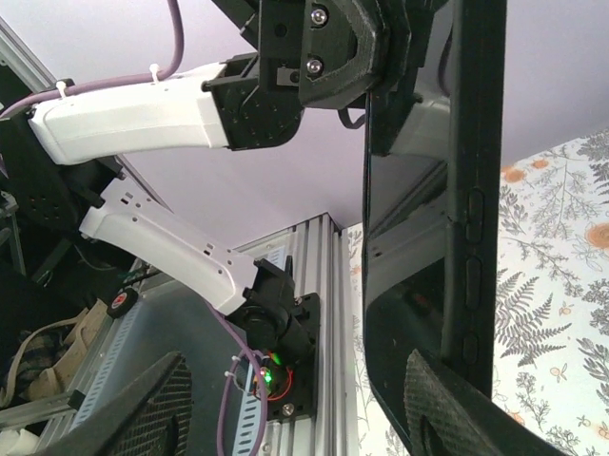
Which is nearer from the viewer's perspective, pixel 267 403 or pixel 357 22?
pixel 357 22

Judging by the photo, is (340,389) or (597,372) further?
(340,389)

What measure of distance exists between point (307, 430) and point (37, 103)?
452 mm

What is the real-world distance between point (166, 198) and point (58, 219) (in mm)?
409

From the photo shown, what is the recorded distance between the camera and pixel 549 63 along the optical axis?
61.6 centimetres

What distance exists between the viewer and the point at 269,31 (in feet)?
0.678

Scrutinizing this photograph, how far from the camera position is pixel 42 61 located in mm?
652

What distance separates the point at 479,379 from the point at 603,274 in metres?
0.468

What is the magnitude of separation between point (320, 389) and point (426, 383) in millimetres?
473

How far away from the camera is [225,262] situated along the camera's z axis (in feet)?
1.548

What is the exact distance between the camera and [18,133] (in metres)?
0.348

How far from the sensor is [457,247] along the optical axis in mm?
85

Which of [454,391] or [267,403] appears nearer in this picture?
[454,391]

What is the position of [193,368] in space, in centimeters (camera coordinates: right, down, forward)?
(-18.4, 23.2, 66.9)

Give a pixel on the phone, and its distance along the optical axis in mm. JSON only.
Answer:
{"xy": [404, 285], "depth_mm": 114}

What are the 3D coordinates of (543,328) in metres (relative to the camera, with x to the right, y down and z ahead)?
(0.256, 0.107, 0.440)

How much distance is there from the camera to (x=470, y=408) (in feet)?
0.216

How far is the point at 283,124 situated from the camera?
30.9 cm
